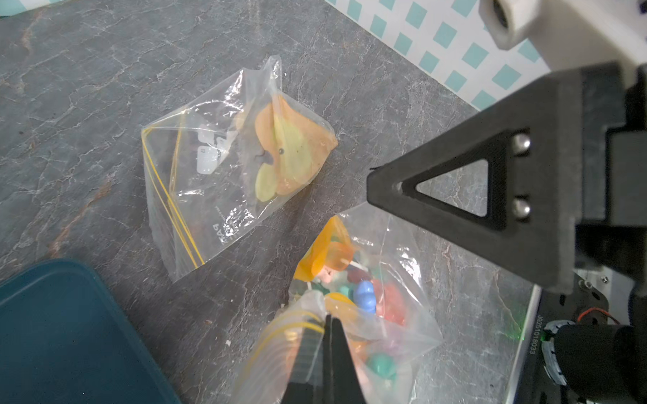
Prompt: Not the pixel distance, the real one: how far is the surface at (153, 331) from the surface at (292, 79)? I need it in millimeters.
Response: Approx. 324 mm

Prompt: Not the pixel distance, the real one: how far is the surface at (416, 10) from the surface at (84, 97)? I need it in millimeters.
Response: Approx. 500 mm

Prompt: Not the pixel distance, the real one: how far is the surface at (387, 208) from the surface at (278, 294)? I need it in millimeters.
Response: Approx. 158 mm

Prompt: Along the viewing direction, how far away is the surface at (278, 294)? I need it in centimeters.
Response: Approx. 23.5 cm

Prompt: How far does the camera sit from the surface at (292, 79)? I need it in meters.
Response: Approx. 0.352 m

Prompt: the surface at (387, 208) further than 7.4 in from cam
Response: Nope

